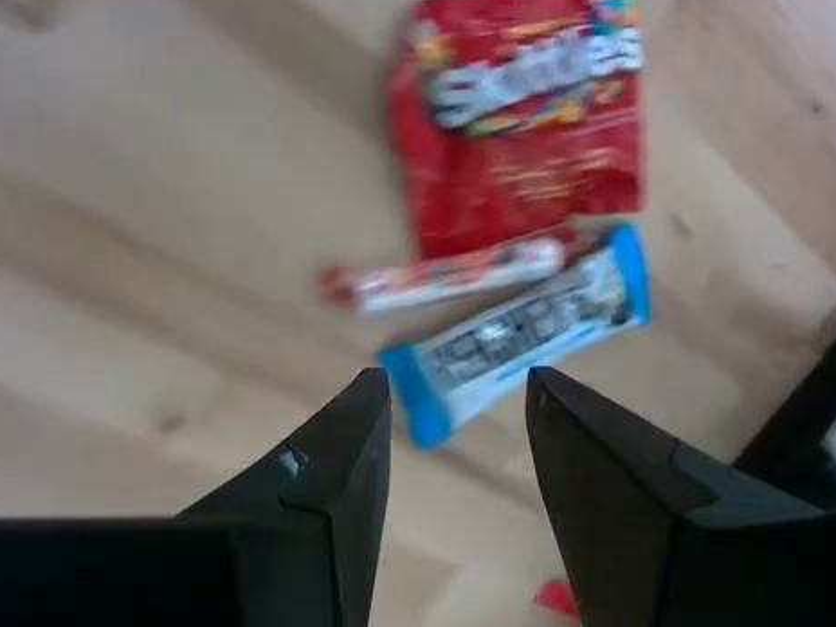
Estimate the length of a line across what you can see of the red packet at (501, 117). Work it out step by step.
True size ≈ 6.9 cm
Edge pixels: (394, 133), (637, 99)
Size in the image = sqrt((637 - 394)^2 + (133 - 99)^2) = 245 px
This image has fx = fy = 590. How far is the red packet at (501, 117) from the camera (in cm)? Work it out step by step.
Depth = focal length * true size / size in the image = 590 * 6.9 / 245 = 16.6 cm
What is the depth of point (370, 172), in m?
0.167
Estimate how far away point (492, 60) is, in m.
0.155
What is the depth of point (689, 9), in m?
0.174
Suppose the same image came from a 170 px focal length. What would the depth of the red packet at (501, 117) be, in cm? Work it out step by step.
Depth = focal length * true size / size in the image = 170 * 6.9 / 245 = 4.8 cm
